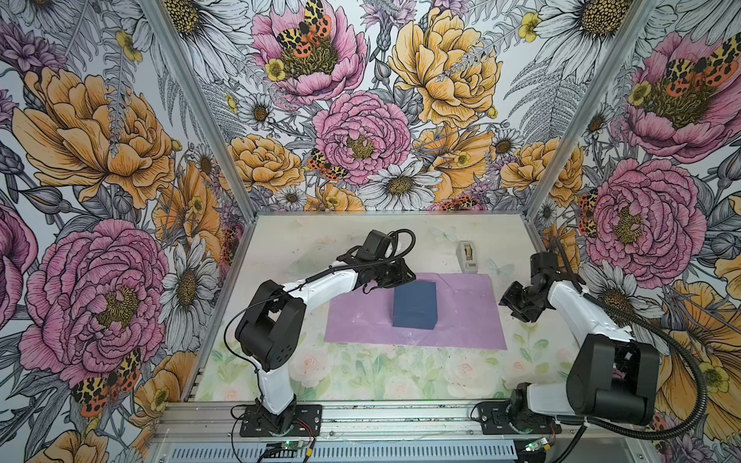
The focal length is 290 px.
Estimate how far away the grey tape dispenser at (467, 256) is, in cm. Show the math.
Endpoints: (467, 240), (467, 272)
Real size ≈ 11.9 cm
Size in pixels = 272 - 240 = 32 px
Distance from the camera = focal length · real size / size in pixels = 290 · 11.9 / 32 = 107.8 cm
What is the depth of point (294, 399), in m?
0.67
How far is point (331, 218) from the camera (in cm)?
123.1
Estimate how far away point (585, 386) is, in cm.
44.3
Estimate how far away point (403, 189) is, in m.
1.20
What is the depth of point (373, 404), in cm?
78.8
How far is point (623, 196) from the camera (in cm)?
81.6
